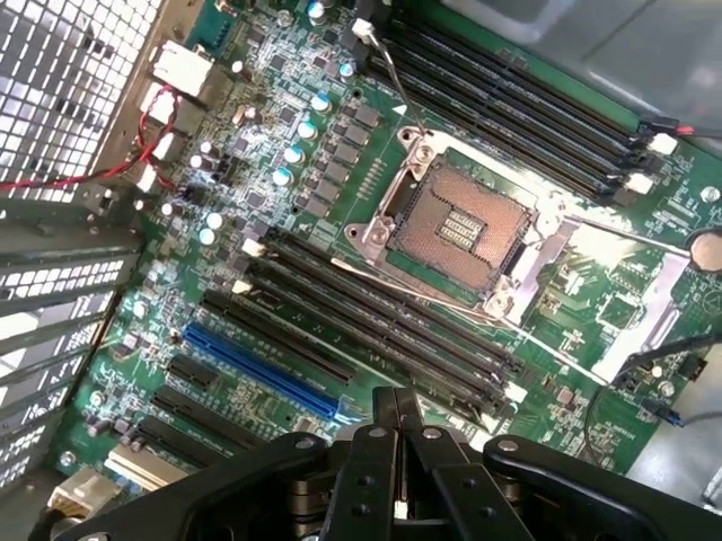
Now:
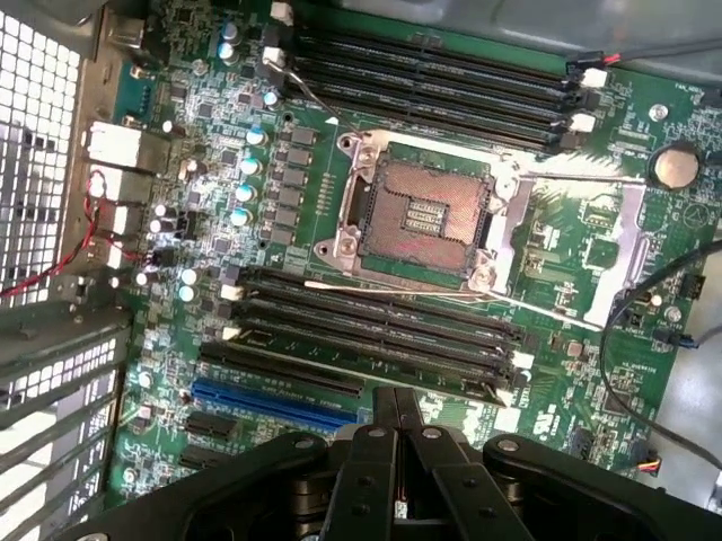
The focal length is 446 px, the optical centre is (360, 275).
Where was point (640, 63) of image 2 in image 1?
[707, 143]
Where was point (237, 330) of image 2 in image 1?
[248, 287]
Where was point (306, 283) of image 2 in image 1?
[332, 260]
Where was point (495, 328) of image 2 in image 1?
[496, 355]
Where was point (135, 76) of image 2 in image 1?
[219, 8]
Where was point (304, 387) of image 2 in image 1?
[295, 359]
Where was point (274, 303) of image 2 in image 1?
[290, 271]
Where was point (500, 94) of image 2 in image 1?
[567, 132]
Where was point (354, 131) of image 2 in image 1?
[418, 126]
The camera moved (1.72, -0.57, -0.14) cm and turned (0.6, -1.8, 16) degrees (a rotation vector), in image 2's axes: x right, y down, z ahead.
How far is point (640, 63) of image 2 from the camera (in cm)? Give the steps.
Same point in image 1: (707, 143)
Lens distortion: small
With the camera's turn undone = (707, 143) rotated by (-0.6, 1.8, -16) degrees = (678, 51)
Shift in x = 678 - 640 = 38 px
Pixels from centre = 678 - 360 = 318 px
Depth = (focal length * move right - pixels from centre * move ahead) / shift = (446 * 1.72 - 318 * (-0.14)) / 38 = (767.12 - (-44.52)) / 38 = 811.64 / 38 = 21.4 cm
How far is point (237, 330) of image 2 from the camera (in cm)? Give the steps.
Same point in image 1: (248, 287)
Lens distortion: small
With the camera's turn undone = (248, 287) rotated by (-0.6, 1.8, -16) degrees = (271, 320)
Shift in x = 271 - 237 = 34 px
Pixels from centre = 271 - 360 = -89 px
Depth = (focal length * move right - pixels from centre * move ahead) / shift = (446 * 1.72 - (-89) * (-0.14)) / 34 = (767.12 - 12.46) / 34 = 754.66 / 34 = 22.2 cm
